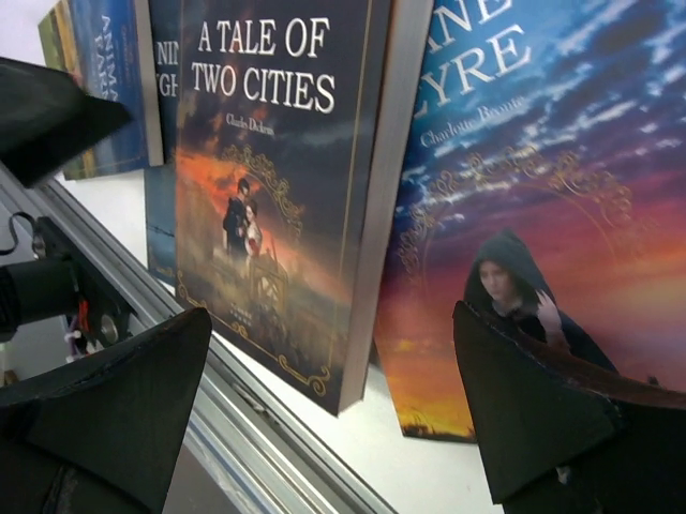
- Would advancing the gripper 0.2 m along its pointing direction leave the fingertips short of the point level with the cover seen at (282, 77)?
- nope
- jaws left of the book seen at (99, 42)?
- nope
- In the picture, would the book be moved right or left to get to the cover seen at (282, 77)?
- right
- The book stays put; to reach it, must the cover seen at (282, 77) move farther from the camera or closer to it?
- farther
